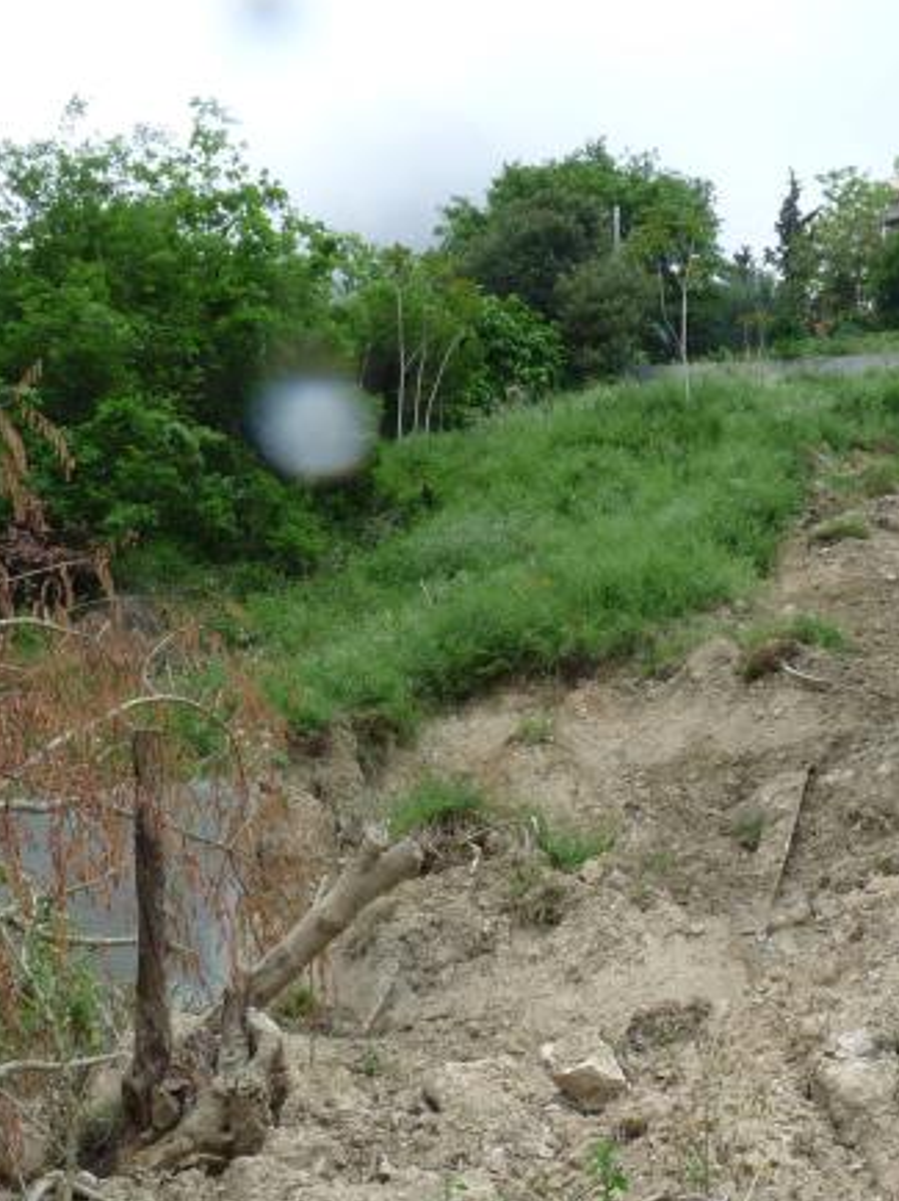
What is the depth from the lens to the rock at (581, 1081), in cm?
618.8
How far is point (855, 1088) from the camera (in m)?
6.238
